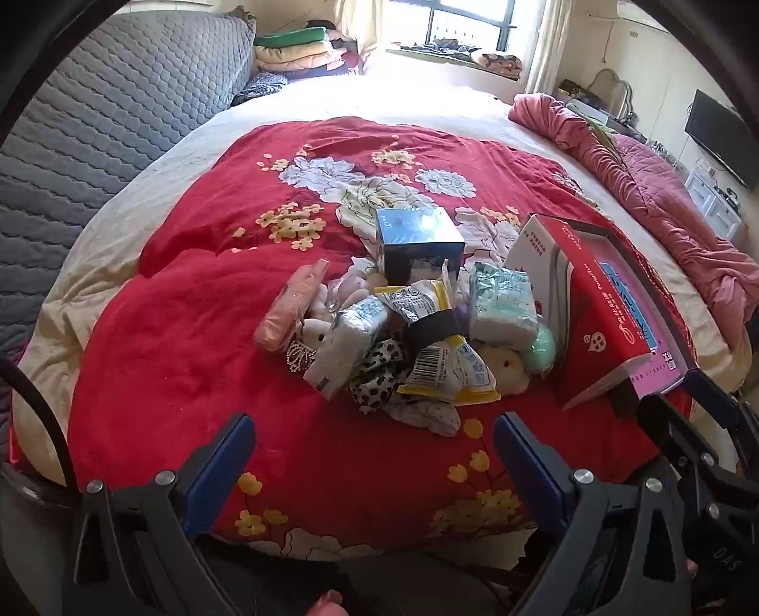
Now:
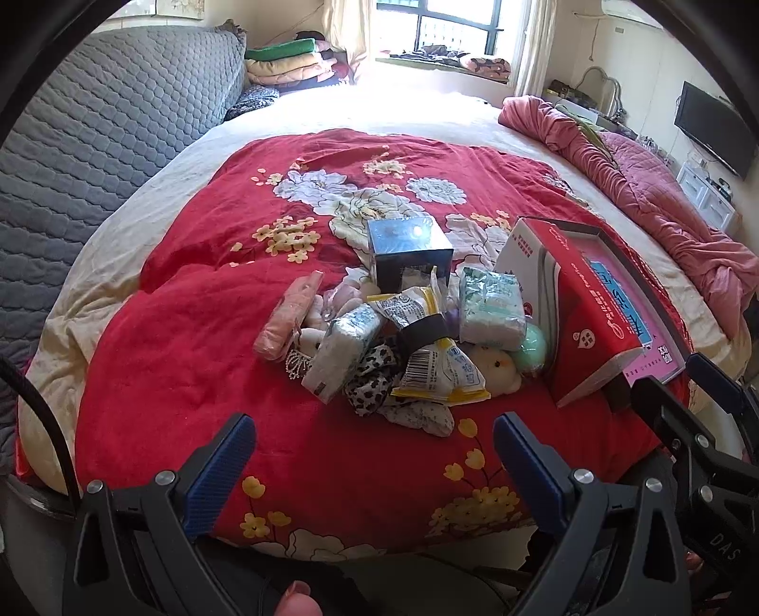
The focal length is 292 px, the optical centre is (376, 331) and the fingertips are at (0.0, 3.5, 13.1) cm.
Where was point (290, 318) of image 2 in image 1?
[293, 307]
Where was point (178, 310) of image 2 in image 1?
[176, 297]
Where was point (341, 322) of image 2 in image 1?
[348, 315]
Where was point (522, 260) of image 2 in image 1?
[533, 257]
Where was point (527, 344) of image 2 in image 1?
[537, 345]
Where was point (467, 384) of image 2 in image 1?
[476, 383]
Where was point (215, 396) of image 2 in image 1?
[211, 387]
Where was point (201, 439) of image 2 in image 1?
[197, 433]
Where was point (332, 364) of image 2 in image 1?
[337, 358]
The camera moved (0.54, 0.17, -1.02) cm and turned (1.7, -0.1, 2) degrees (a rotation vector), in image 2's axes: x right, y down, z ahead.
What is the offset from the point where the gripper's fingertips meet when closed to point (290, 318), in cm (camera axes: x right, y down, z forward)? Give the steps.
Match in image 1: (293, 307)
Lens distortion: small
Corrected for the turn = (293, 307) rotated by (-1.7, 0.1, -2) degrees = (293, 319)
Disparity in x = 293 − 290 = 3 px, too small to triangulate
Depth by eye ≈ 24.4 cm
Right of the camera ≈ -7.4 cm
Down from the camera ≈ -1.2 cm
Offset = (right, down, depth) − fingertips = (-7.4, -1.2, 24.4) − (0.0, 3.5, 13.1) = (-7.4, -4.7, 11.3) cm
Between the fingers? no
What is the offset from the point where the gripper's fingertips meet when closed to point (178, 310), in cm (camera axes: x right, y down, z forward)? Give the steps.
Match in image 1: (176, 297)
Lens distortion: too large to triangulate
Depth by eye ≈ 26.3 cm
Right of the camera ≈ -21.5 cm
Down from the camera ≈ -2.3 cm
Offset = (right, down, depth) − fingertips = (-21.5, -2.3, 26.3) − (0.0, 3.5, 13.1) = (-21.5, -5.8, 13.2) cm
Between the fingers? no
